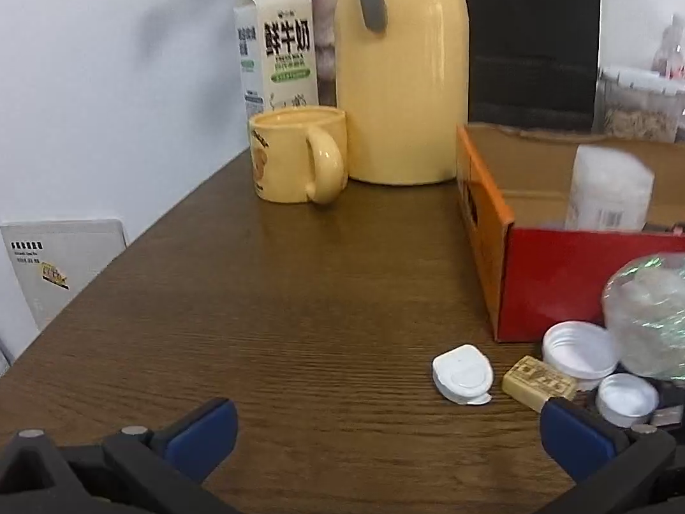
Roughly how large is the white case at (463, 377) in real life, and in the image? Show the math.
Physical size ≈ 3.0 cm
Endpoints: (451, 349), (476, 406)
Size in pixels = sqrt((476 - 451)^2 + (406 - 349)^2) = 62 px
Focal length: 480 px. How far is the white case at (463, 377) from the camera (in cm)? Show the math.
Depth = focal length * physical size / size in pixels = 480 * 3.0 / 62 = 23.2 cm
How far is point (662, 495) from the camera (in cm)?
7.9
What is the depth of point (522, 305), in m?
0.24
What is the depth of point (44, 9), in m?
0.62
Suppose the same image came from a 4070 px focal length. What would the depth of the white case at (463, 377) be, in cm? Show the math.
Depth = focal length * physical size / size in pixels = 4070 * 3.0 / 62 = 196.9 cm
